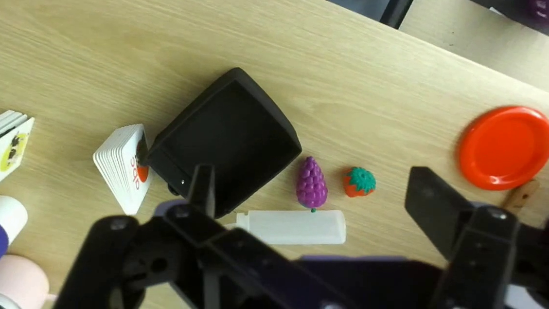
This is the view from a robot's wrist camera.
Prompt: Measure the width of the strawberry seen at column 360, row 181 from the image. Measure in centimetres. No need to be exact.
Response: ~5 cm

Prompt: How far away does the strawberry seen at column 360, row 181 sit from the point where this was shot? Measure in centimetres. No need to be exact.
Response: ~51 cm

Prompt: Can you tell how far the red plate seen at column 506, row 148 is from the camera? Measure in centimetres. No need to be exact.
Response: ~54 cm

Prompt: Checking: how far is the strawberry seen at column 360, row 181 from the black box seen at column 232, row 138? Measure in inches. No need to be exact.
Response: ~8 in

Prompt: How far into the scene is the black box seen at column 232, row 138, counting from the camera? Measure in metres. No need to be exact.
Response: ~0.52 m

